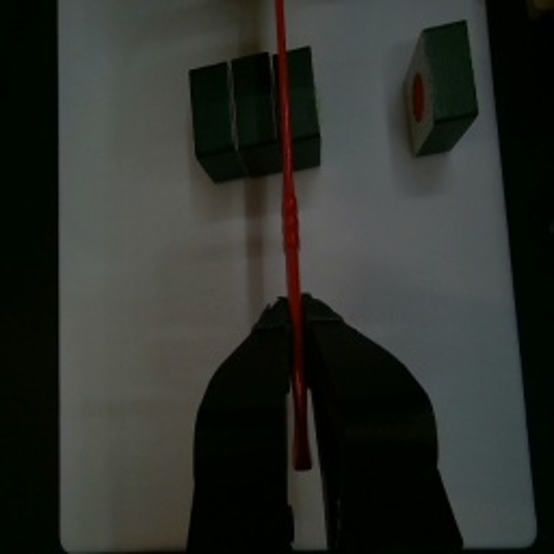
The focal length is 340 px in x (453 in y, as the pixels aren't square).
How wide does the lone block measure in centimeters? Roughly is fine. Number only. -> 4
